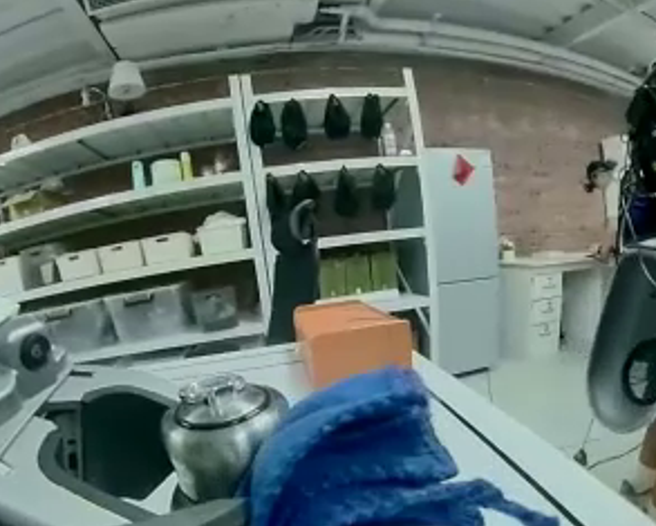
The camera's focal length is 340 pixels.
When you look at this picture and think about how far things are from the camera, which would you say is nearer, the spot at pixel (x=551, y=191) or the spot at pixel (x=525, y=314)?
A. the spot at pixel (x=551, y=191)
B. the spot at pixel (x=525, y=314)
B
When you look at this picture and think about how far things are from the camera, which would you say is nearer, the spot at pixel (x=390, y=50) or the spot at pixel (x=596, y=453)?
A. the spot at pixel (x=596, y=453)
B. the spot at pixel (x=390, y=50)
A
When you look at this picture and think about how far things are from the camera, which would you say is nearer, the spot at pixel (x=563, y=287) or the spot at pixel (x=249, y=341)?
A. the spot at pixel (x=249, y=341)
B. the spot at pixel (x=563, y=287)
A
